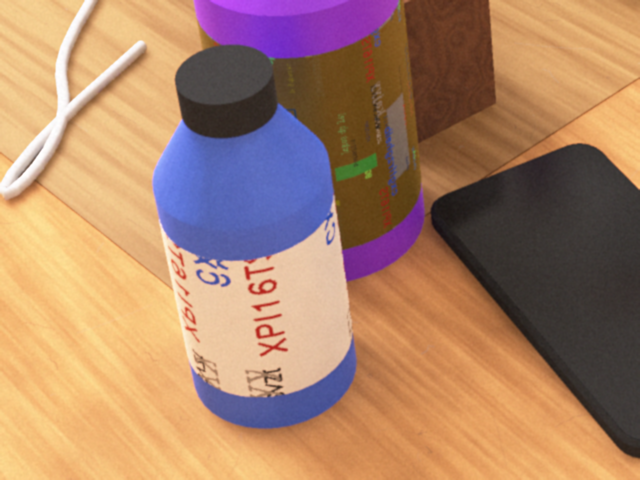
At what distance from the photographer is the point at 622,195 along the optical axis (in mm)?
761

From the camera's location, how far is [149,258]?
775mm

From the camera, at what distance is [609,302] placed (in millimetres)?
721

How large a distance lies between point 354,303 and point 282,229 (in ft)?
0.334

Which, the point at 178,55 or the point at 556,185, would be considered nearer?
the point at 556,185

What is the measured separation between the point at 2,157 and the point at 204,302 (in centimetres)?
18.9

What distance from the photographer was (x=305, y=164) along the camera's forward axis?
654 mm

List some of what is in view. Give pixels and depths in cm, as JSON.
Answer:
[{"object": "bottle", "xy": [253, 246], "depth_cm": 65.1}]

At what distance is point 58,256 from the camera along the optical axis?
78.3 cm

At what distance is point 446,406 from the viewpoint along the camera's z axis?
70.4 centimetres

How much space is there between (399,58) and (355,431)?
0.126 meters

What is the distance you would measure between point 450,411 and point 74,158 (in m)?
0.205

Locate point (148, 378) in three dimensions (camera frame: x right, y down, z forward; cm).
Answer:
(-5.9, 4.8, 72.9)

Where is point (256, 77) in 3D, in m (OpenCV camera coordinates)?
(-0.019, -0.049, 0.639)

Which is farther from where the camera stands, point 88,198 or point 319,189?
point 88,198

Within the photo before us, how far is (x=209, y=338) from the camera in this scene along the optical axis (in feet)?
2.242

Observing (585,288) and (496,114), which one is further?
(496,114)

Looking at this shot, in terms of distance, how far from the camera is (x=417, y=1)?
2.522ft
